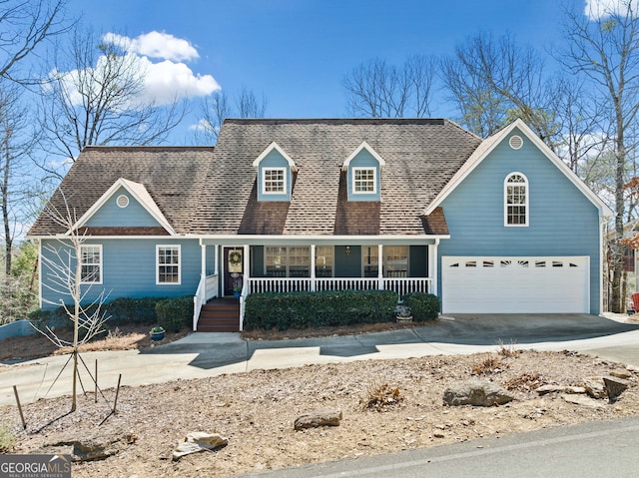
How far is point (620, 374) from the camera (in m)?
7.039
